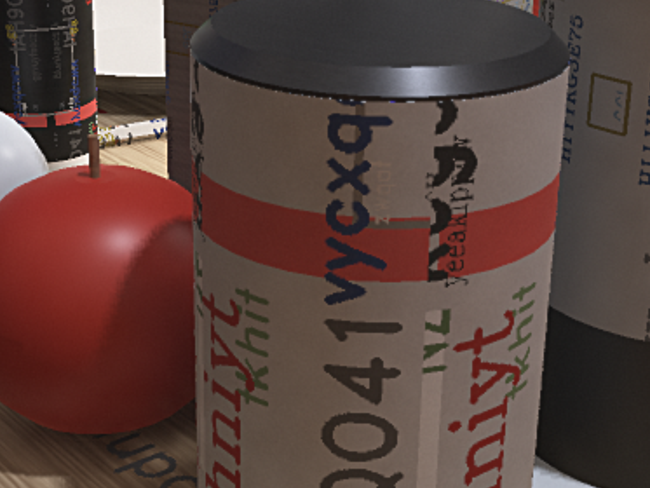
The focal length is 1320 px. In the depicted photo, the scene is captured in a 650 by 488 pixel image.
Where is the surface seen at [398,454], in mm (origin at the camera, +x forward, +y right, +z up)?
(252, 14, -40)

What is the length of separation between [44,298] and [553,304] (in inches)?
4.48

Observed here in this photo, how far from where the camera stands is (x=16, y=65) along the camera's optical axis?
445 millimetres

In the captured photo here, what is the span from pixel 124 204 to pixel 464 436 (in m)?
0.097

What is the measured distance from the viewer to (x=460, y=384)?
250 millimetres

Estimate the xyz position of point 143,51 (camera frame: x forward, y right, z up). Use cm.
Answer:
(64.2, -8.8, 9.3)

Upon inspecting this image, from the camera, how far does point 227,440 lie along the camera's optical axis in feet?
0.874

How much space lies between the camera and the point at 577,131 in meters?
0.283

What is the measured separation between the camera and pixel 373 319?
241 mm

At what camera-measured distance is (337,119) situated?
22.7 cm

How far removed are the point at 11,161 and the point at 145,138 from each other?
0.158 meters

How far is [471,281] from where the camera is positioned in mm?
242

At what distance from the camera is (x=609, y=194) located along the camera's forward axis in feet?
0.921

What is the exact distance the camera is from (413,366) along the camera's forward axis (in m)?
0.245

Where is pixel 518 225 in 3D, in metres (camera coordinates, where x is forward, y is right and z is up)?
(0.244, 0.036, 0.003)
